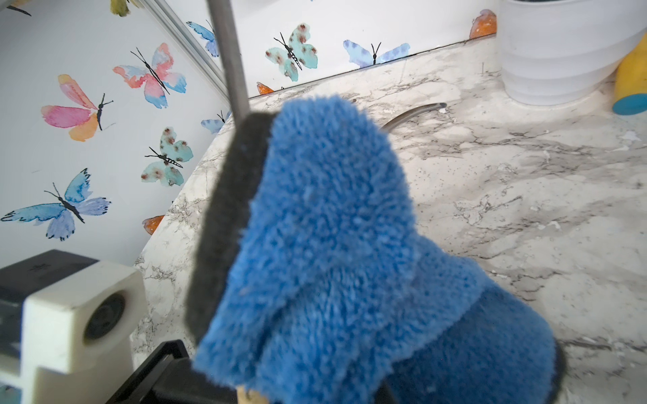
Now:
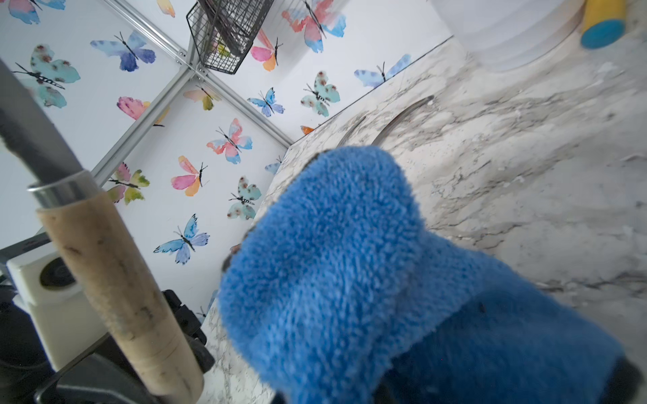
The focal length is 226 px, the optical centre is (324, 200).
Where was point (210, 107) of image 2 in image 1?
[124, 13]
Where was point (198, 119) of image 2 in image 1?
[101, 25]
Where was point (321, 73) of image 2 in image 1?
[304, 26]
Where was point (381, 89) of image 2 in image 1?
[374, 73]
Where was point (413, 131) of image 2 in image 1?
[423, 136]
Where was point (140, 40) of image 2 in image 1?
out of view
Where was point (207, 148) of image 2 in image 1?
[114, 74]
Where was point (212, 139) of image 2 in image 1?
[124, 63]
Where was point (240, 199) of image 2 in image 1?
[162, 157]
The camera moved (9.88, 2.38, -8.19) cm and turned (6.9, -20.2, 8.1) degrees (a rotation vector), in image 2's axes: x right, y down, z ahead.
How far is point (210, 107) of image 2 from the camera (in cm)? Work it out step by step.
In image 1: (124, 13)
Lens distortion: small, but non-square pixels can throw off triangulation
Depth by eye: about 76.6 cm
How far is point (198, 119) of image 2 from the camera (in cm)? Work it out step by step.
In image 1: (101, 25)
Lens distortion: small, but non-square pixels can throw off triangulation
Depth by eye: about 74.2 cm
